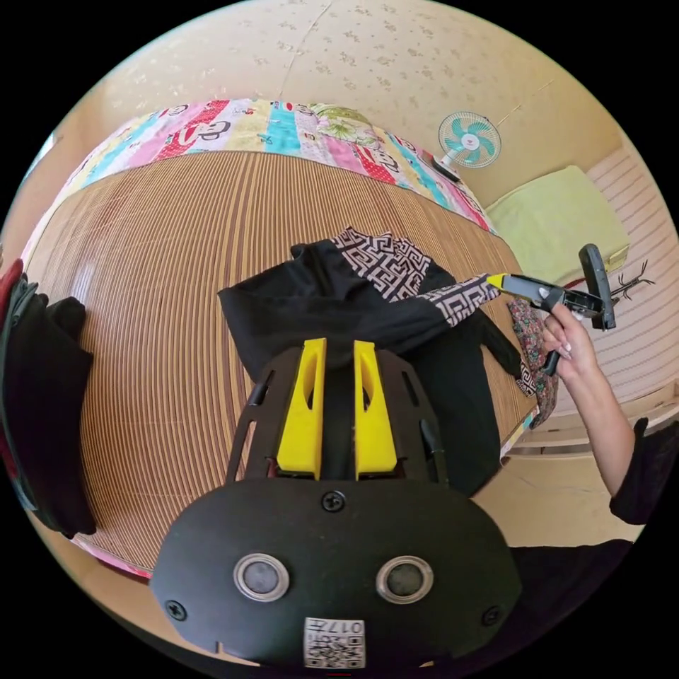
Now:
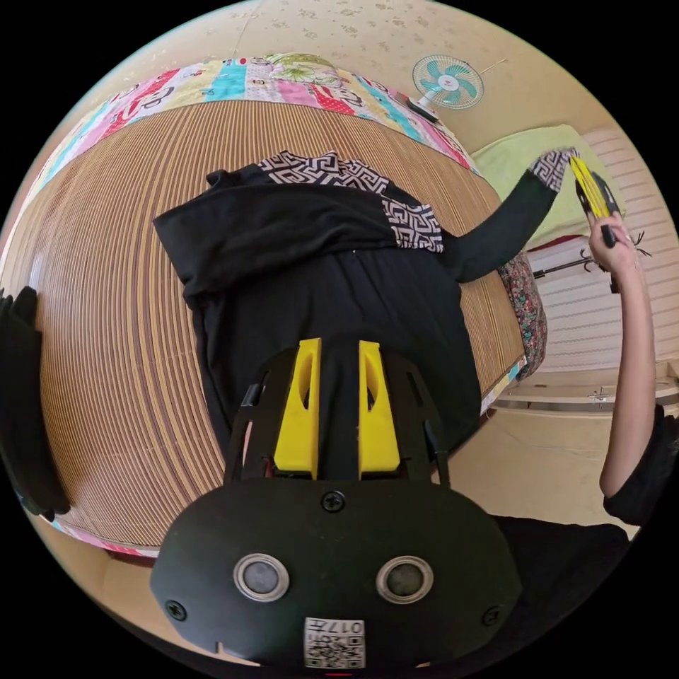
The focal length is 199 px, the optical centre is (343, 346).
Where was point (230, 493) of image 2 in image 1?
on the gripper
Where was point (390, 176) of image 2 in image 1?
[430, 252]
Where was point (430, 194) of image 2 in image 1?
[459, 265]
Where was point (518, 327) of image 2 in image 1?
[532, 380]
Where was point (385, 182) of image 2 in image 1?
[428, 261]
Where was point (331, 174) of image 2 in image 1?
[389, 255]
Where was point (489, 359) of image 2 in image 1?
[506, 412]
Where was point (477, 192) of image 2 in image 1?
[494, 253]
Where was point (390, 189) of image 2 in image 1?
[431, 267]
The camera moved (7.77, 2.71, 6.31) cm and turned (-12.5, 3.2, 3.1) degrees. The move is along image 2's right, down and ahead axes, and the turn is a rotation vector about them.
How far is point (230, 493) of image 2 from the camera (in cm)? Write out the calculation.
Same point in image 1: it moves with the camera, so can't triangulate
Depth ≈ 4.5 cm
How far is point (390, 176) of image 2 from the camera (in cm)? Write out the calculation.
Same point in image 1: (430, 252)
Lens distortion: too large to triangulate
Depth ≈ 32.8 cm
